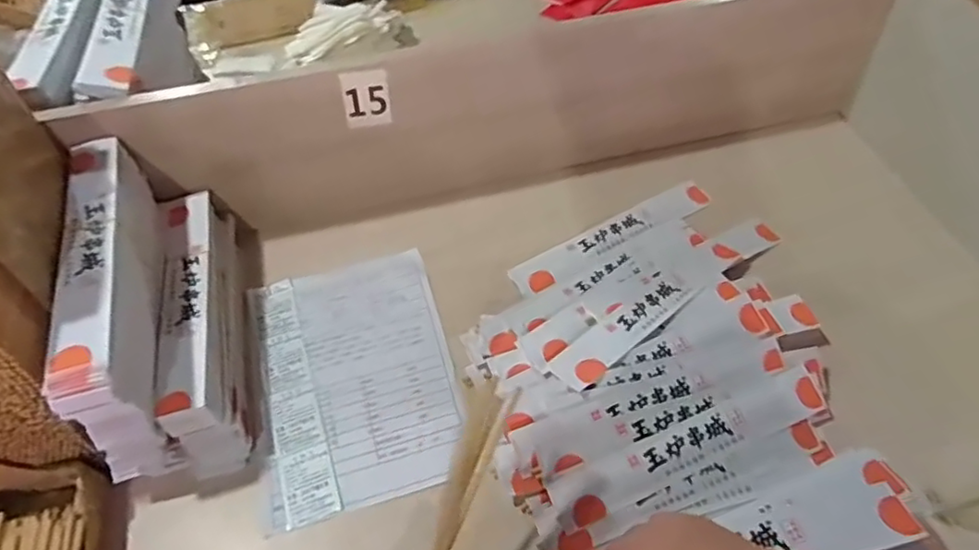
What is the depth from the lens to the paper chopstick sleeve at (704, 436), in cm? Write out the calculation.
Opposite edges: (553, 510), (818, 383)
Physical span parallel to the image plane ≈ 27.4 cm
Span in the image = √((818 - 553)² + (510 - 383)²) = 294 px
Focal length ≈ 610 px
Depth = focal length × physical span / span in the image = 610 × 27.4 / 294 = 56.9 cm
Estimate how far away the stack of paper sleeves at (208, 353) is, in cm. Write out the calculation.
Opposite edges: (190, 193), (207, 478)
Physical span parallel to the image plane ≈ 30.4 cm
Span in the image = √((207 - 190)² + (478 - 193)²) = 286 px
Depth = focal length × physical span / span in the image = 610 × 30.4 / 286 = 64.8 cm
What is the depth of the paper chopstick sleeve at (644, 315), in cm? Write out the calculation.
Opposite edges: (561, 381), (724, 243)
Physical span parallel to the image plane ≈ 23.0 cm
Span in the image = √((724 - 561)² + (381 - 243)²) = 214 px
Depth = focal length × physical span / span in the image = 610 × 23.0 / 214 = 65.6 cm
